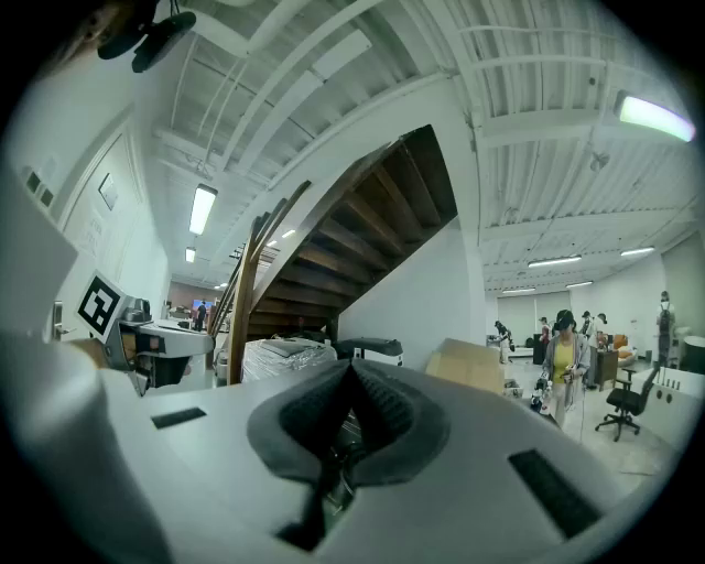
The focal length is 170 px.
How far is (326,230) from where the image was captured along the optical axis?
1.215 metres

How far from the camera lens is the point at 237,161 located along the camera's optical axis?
3.179ft

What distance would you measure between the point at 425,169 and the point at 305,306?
6.507 ft

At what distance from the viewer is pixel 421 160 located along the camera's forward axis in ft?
3.591

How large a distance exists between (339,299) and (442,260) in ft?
4.555

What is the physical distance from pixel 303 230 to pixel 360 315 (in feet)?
4.677

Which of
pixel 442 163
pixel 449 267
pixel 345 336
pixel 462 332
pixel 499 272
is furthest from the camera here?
pixel 499 272

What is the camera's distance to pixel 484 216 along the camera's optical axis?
55.69 inches

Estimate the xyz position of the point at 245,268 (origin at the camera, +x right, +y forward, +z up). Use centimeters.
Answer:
(-110.9, 156.2, 12.6)

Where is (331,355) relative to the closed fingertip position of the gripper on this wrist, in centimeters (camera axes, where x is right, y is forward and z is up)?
(-14.1, 103.5, -49.2)

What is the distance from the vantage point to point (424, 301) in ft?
5.850

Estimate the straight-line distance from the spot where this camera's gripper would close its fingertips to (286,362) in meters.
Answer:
0.991

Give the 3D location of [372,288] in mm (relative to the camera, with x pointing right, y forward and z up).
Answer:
(284, 2173, -103)

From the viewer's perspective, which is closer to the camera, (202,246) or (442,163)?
(442,163)

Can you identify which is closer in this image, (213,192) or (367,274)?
(213,192)

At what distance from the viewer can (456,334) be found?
5.060 feet

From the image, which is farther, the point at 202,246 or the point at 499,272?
the point at 499,272

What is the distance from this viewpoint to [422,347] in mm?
1708

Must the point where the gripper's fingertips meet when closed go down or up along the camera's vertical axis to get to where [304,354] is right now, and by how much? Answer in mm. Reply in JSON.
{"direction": "down", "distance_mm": 409}

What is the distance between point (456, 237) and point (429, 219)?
1.299ft

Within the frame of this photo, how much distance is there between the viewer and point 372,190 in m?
1.134

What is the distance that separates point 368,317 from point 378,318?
14.5 centimetres

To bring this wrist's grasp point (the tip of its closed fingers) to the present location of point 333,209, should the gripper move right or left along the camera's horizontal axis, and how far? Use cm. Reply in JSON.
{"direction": "left", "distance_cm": 11.5}

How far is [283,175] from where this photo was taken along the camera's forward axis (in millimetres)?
1134

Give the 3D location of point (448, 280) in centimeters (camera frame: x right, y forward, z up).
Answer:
(107.4, 167.8, -0.1)

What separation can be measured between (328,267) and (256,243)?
877 millimetres

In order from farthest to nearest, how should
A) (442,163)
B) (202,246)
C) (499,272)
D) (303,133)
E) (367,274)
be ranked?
(499,272), (202,246), (367,274), (442,163), (303,133)
